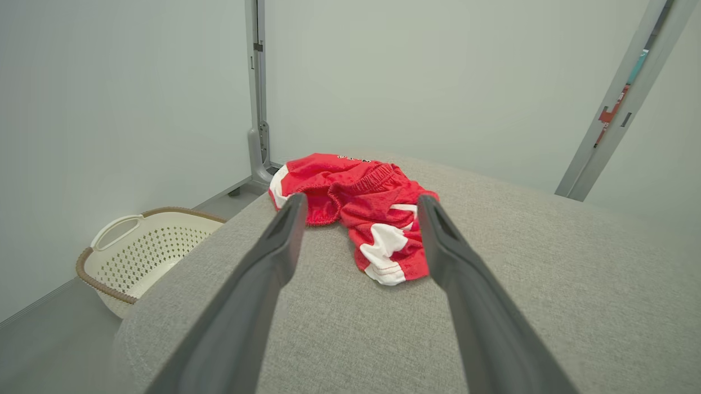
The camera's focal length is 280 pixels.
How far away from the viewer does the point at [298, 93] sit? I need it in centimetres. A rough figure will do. 90 centimetres
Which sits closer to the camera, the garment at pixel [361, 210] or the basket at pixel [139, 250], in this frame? The garment
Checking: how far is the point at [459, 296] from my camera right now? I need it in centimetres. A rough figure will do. 7 centimetres
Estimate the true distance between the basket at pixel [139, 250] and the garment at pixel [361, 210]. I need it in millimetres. 595 millimetres
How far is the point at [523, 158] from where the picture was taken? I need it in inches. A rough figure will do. 29 inches
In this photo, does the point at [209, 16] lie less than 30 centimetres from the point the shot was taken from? No
